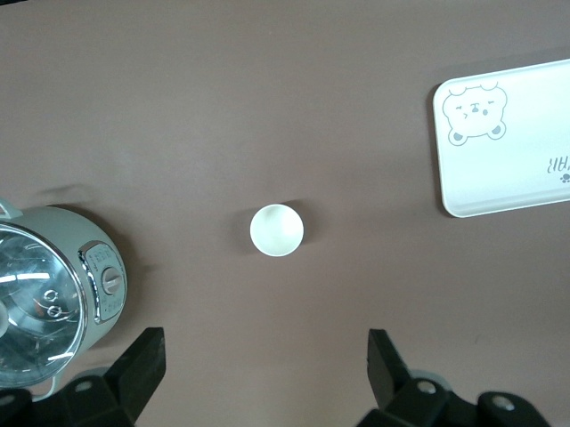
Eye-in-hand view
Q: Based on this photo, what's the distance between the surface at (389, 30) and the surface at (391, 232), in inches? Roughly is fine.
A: 13
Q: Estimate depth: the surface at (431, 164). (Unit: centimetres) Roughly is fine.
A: 56
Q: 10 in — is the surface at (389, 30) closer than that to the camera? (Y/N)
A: N
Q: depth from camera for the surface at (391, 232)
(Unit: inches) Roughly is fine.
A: 23
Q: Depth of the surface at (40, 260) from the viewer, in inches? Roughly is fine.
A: 20
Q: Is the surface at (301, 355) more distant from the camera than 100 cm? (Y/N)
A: N
